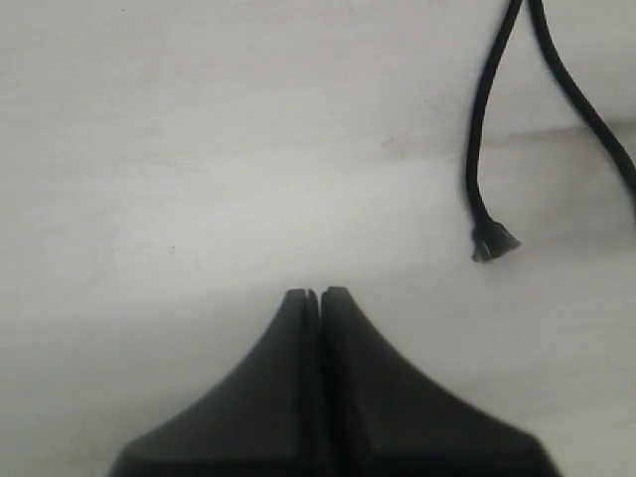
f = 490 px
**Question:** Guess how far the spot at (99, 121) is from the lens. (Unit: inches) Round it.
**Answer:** 11 inches.

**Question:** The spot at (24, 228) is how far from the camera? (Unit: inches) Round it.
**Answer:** 10 inches.

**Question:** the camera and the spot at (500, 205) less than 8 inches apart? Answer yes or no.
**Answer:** No.

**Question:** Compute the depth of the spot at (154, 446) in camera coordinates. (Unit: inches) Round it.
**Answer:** 2 inches.

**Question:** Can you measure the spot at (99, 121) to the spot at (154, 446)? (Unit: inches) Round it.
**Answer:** 10 inches.

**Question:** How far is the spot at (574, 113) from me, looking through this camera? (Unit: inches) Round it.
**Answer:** 12 inches.

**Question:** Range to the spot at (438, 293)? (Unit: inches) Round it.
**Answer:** 11 inches.

